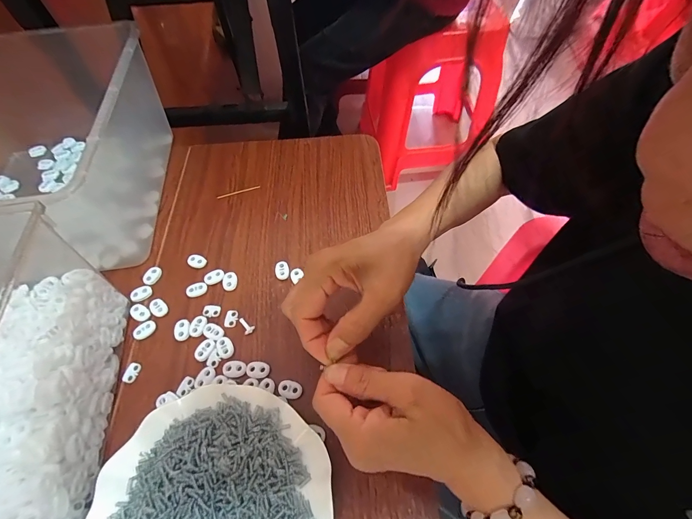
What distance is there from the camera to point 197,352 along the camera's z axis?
0.32 meters

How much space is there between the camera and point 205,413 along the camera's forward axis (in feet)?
0.93

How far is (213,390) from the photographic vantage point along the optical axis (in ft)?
0.95

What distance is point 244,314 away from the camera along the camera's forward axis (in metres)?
0.35

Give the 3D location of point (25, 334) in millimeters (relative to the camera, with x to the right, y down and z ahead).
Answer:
(-275, 65, 275)

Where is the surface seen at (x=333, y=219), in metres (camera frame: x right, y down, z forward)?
(-0.016, -0.052, 0.412)

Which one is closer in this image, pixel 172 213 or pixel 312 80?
pixel 172 213

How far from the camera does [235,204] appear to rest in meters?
0.43

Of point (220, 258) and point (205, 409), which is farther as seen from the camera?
point (220, 258)

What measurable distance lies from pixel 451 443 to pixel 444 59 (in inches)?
34.67

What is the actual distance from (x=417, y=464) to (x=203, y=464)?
173 millimetres

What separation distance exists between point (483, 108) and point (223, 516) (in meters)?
1.03

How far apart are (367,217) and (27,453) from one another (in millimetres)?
372

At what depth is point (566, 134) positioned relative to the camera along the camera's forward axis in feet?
1.24

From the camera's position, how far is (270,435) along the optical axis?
0.27 meters

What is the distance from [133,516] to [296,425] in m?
0.13

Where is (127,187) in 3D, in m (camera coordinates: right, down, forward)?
(-0.306, -0.100, 0.450)

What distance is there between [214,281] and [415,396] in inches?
10.28

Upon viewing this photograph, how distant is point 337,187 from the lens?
0.44 meters

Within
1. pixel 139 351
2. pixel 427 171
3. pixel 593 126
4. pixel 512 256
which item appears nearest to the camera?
pixel 139 351

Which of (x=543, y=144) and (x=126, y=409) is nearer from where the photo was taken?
(x=126, y=409)

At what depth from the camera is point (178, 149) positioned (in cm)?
48.4

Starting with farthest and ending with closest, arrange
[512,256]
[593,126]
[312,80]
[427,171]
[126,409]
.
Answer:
[427,171] > [312,80] > [512,256] > [593,126] > [126,409]
